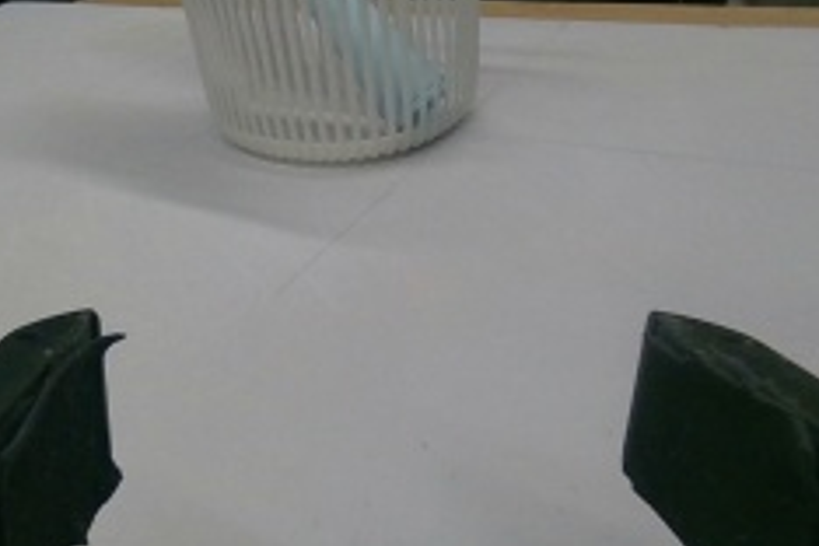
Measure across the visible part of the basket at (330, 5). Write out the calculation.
Actual size ≈ 11.9 cm
Edge pixels: (194, 40), (477, 40)
Apparent size = 477 - 194 = 283 px
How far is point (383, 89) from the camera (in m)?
0.304
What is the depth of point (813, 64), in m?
0.334
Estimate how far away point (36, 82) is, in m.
0.479
